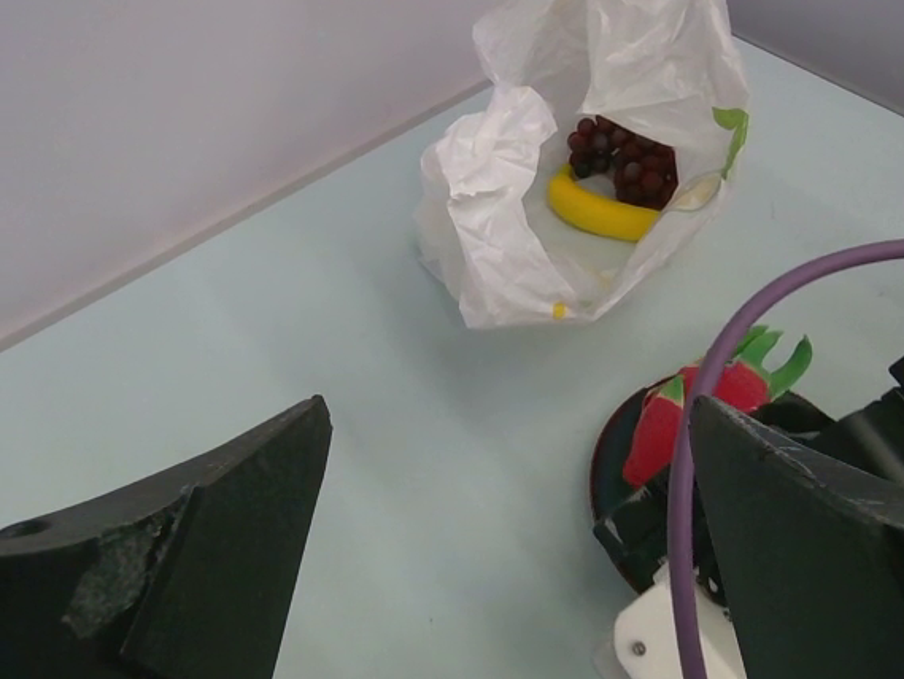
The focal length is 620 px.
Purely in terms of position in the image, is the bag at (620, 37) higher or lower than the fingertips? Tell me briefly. In the image, the bag at (620, 37) appears higher than the fingertips.
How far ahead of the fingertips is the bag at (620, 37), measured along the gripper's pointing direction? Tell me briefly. Estimated 40.1 cm.
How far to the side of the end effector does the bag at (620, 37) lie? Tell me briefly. Probably 8.7 cm to the right.
